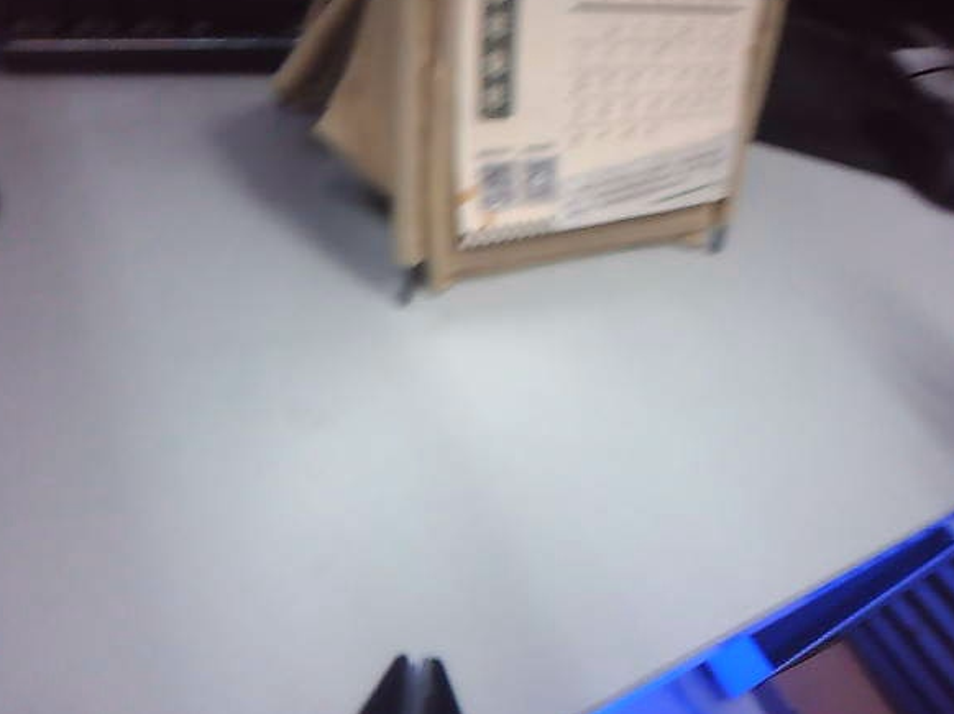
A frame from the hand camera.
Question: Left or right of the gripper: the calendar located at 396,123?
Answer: left

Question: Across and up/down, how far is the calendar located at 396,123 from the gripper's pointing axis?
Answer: 1.1 in left and 1.0 in up

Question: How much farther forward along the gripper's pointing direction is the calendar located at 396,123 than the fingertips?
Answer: 8.7 in

